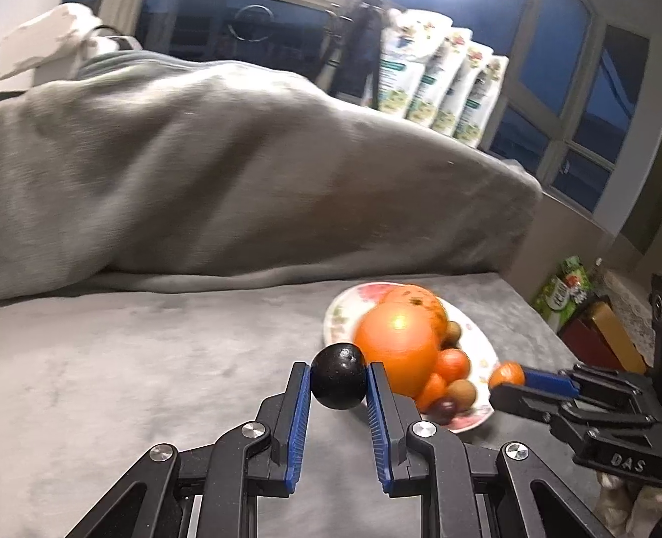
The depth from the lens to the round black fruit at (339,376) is 10.8 cm.
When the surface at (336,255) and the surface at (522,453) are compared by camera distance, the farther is the surface at (336,255).
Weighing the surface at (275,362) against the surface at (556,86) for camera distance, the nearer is the surface at (275,362).
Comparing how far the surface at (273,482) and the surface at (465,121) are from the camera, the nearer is the surface at (273,482).
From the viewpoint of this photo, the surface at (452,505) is 4.6 cm away.
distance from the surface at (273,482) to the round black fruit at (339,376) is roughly 5.1 cm
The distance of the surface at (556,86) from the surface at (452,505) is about 213.8 cm.
